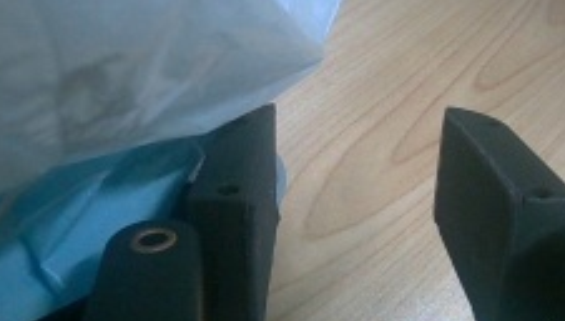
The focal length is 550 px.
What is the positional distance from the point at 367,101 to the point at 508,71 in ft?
0.202

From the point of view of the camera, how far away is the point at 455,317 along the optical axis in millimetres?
152

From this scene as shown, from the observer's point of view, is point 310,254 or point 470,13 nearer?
point 310,254

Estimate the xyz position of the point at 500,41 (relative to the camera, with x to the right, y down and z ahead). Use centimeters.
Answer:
(8.7, -4.8, 21.1)

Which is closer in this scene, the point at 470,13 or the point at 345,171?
the point at 345,171

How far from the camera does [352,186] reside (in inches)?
6.61

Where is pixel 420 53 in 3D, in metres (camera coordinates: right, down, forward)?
(0.052, -0.040, 0.201)

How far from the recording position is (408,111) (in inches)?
7.32

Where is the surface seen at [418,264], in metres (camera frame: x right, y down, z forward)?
(0.040, 0.030, 0.159)

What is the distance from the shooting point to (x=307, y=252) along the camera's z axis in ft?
0.510

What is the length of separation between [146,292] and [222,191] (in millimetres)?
19

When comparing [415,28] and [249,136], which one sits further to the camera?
[415,28]

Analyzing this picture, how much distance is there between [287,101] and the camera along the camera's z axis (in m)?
0.181

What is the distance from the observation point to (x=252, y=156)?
8.6 centimetres

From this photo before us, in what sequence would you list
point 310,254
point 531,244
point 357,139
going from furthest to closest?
point 357,139 > point 310,254 > point 531,244

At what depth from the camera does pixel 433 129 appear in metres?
0.184

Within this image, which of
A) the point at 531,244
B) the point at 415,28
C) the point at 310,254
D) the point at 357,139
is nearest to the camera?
the point at 531,244

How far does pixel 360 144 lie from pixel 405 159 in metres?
0.016

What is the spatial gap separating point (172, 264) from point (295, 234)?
0.092 meters

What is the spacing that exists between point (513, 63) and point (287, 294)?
0.129 metres

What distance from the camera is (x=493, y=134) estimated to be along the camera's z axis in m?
0.091

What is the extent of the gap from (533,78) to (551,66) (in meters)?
0.012

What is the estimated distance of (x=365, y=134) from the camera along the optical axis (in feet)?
0.586
